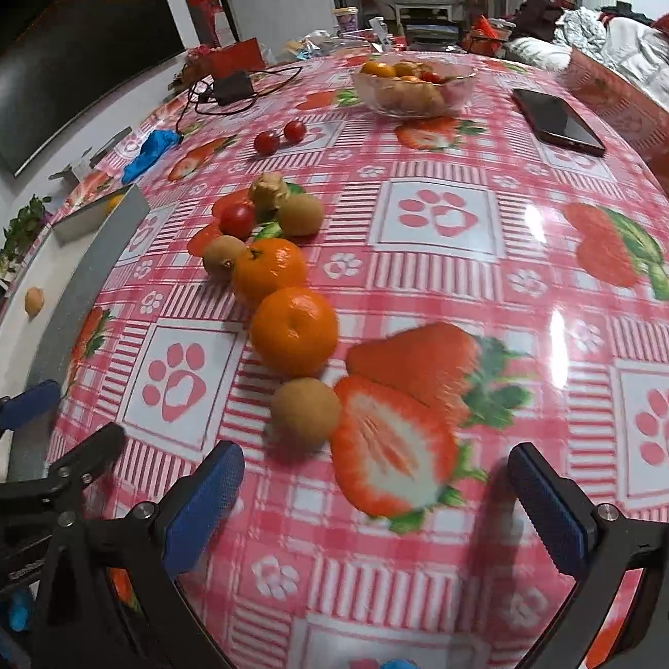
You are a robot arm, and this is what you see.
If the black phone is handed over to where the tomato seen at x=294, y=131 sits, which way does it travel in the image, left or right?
left
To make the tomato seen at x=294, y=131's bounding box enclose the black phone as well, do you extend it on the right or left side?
right
